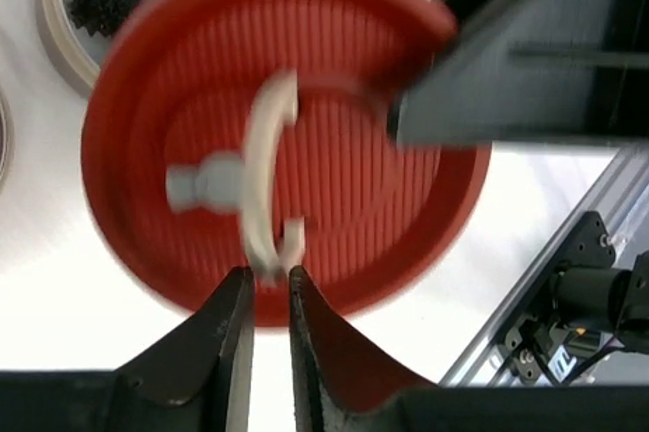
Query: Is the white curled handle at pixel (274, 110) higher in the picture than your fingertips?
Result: yes
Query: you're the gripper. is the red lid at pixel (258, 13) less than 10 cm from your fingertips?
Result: yes
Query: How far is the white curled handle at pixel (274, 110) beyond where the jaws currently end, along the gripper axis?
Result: about 25 mm
